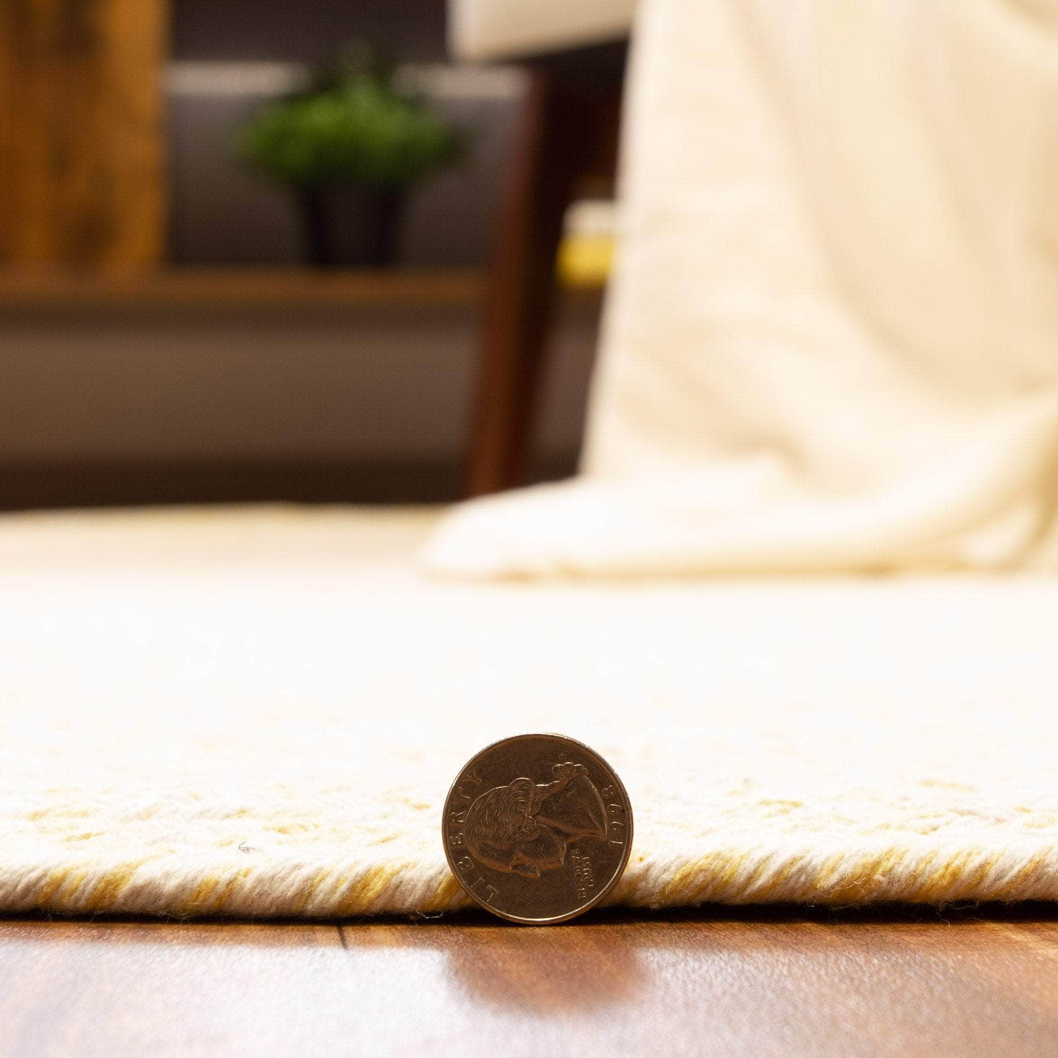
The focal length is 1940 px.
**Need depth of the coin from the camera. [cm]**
Approximately 25.1 centimetres

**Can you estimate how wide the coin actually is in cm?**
Approximately 2.4 centimetres

